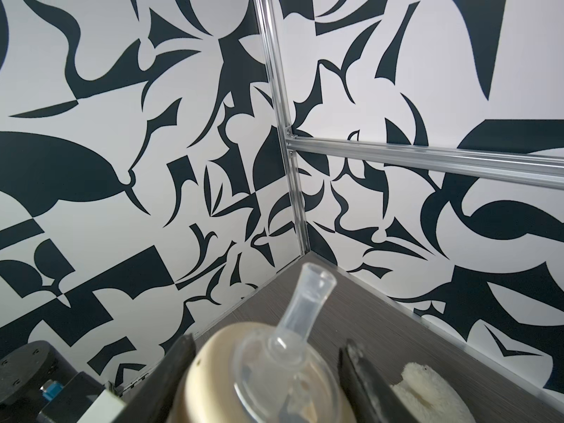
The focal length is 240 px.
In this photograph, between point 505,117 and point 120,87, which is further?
point 120,87

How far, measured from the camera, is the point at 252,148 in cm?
71.6

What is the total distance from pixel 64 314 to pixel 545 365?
0.99 metres

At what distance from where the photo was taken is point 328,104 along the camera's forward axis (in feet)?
1.96

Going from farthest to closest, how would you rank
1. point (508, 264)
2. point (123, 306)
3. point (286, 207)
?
1. point (286, 207)
2. point (123, 306)
3. point (508, 264)

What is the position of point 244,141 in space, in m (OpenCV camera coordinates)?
(-0.112, -0.189, 0.691)

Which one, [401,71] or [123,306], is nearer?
[401,71]

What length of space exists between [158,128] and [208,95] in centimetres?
14.8

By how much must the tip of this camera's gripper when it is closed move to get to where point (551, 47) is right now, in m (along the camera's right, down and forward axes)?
(0.334, -0.240, 0.209)

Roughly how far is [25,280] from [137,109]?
40.3cm

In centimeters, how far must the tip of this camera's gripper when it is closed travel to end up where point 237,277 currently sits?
74.9

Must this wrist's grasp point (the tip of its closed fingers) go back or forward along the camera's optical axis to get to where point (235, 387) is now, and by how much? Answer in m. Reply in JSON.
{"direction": "back", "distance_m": 0.022}

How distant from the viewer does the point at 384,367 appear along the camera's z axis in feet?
1.77

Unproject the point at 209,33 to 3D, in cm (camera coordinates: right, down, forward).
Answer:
(-17.2, -39.3, 55.9)

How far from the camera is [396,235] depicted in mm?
607

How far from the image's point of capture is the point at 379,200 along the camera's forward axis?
1.982 feet

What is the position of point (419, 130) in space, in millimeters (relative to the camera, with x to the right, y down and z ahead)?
(261, -144, 459)

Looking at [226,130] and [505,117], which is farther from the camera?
[226,130]

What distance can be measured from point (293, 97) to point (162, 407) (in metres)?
0.71

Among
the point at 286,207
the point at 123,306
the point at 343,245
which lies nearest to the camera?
the point at 123,306

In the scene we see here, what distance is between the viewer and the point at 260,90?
0.68 metres

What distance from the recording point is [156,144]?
0.55 m

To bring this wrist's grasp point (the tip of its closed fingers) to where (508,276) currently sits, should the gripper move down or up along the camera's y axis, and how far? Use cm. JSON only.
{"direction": "down", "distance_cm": 5.9}

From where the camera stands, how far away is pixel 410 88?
44.2 cm

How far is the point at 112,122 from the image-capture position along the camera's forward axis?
0.49m

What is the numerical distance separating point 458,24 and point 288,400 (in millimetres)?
493

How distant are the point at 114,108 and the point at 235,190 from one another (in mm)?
343
